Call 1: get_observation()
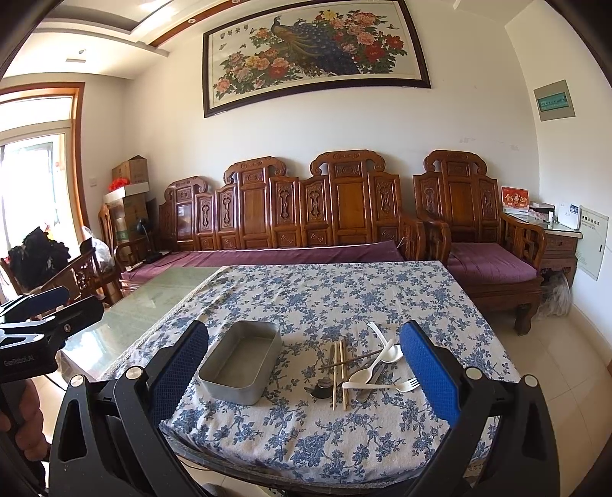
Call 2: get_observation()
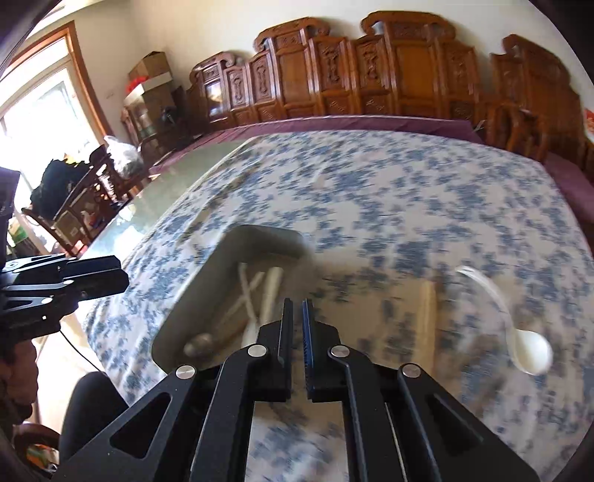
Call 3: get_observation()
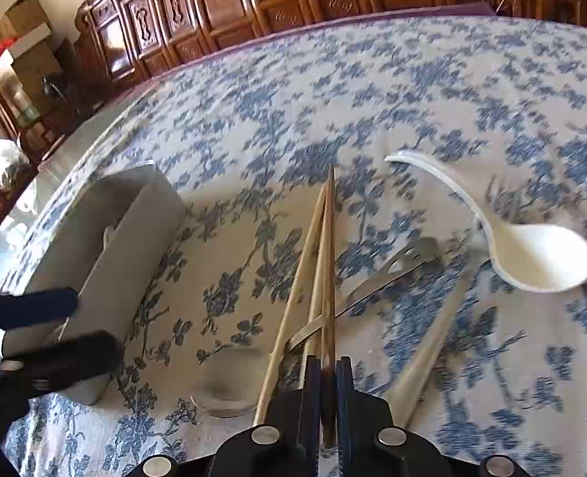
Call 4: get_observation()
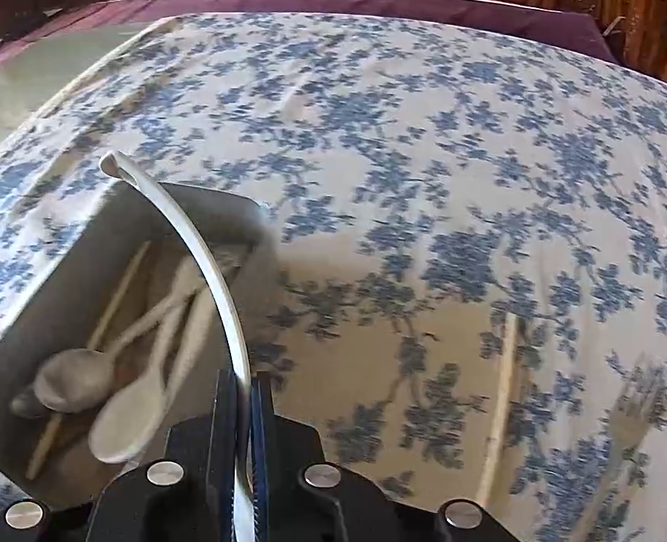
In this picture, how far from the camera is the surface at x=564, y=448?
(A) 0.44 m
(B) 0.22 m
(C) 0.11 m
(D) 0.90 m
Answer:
(B)
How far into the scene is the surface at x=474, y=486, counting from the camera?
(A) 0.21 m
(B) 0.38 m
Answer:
(A)
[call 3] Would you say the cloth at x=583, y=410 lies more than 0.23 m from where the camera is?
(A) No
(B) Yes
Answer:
(A)
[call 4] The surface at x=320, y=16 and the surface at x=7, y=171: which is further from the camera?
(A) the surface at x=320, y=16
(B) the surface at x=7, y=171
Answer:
(A)
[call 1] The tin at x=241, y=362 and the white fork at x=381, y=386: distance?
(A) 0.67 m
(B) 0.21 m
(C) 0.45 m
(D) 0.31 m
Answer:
(D)
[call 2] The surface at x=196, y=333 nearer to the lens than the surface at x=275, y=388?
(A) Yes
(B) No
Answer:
(B)
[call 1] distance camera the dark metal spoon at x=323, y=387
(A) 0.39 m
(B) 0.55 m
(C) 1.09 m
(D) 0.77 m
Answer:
(A)
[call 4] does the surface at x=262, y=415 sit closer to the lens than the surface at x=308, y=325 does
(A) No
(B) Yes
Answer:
(B)
